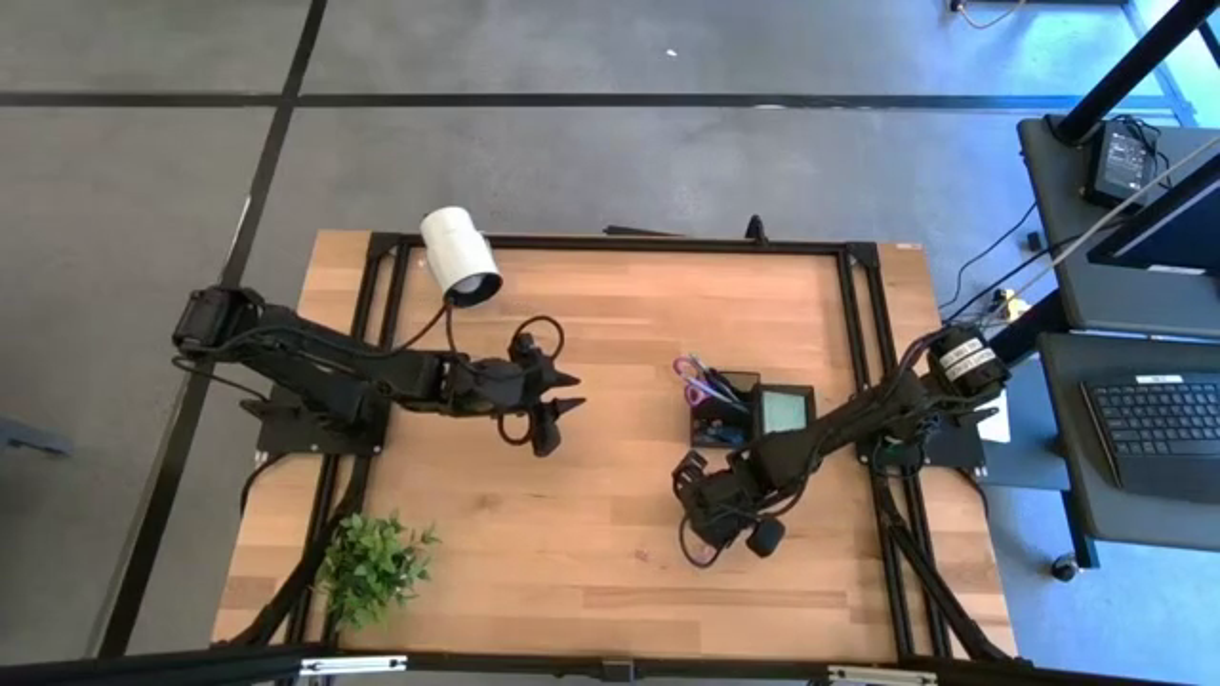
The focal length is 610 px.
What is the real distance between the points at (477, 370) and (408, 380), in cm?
9.6
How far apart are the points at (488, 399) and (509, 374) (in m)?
0.044
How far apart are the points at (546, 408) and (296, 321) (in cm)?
33.8
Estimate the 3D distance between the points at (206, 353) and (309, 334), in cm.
10.9
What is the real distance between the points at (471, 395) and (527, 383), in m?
0.090
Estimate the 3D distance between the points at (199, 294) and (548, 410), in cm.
44.6
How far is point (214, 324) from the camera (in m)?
0.691
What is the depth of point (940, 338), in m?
0.693
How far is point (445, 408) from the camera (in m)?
0.772
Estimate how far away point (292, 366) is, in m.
0.820
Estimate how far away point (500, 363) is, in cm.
76.5
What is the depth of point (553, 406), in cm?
87.1
